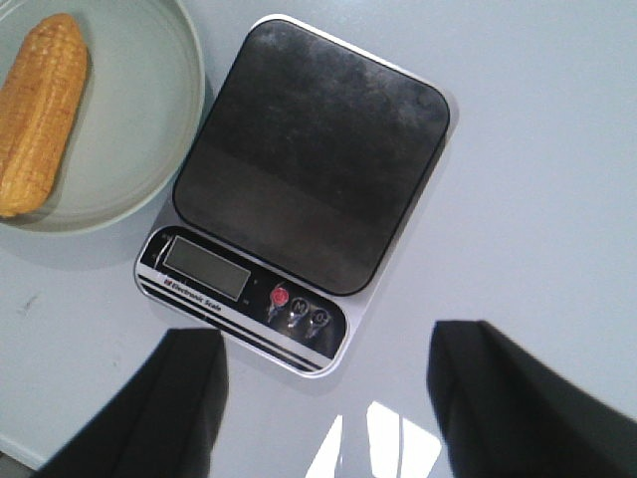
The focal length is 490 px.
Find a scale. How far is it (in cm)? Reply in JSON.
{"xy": [311, 161], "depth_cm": 30.2}
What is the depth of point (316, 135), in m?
0.303
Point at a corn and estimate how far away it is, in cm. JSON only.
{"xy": [41, 94], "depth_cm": 30.7}
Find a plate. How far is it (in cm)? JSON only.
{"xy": [137, 119], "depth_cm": 34.0}
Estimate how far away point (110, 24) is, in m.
0.343
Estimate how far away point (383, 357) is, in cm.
33.1
